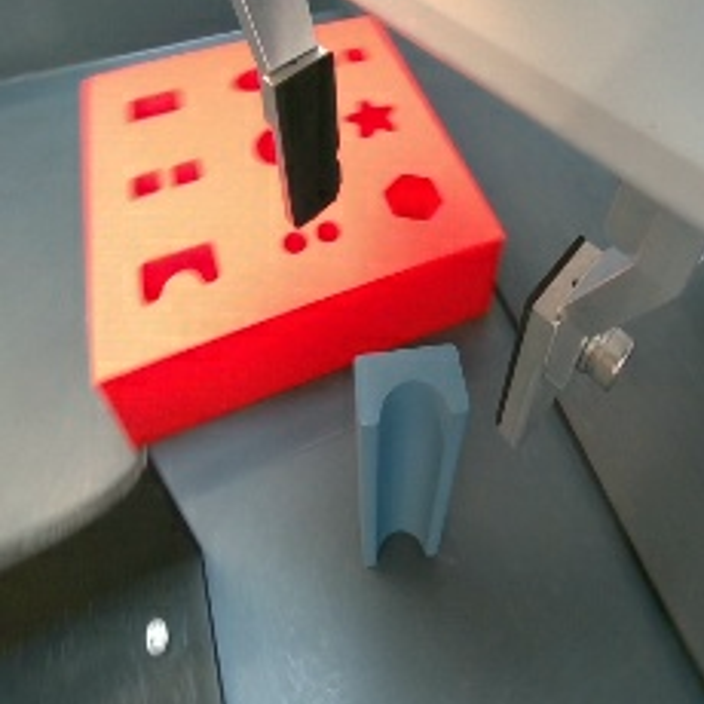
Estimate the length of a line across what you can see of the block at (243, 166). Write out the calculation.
Real span ≈ 23.3 cm
Edges: (198, 50), (323, 372)
Apparent span = √((323 − 198)² + (372 − 50)²) = 345 px
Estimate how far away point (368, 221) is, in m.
0.28
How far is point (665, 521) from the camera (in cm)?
23.1
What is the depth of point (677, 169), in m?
0.07
